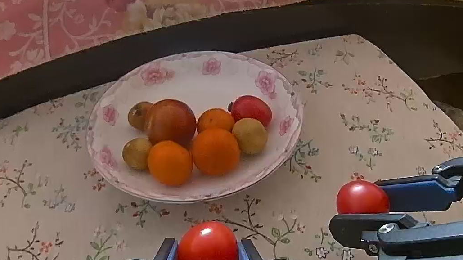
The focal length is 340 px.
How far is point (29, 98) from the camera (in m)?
0.35
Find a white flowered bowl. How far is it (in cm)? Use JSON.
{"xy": [207, 80], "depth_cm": 33.0}
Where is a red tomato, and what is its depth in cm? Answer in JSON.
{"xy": [207, 248], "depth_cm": 14.1}
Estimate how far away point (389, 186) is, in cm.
16.1
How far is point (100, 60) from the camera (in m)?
0.35
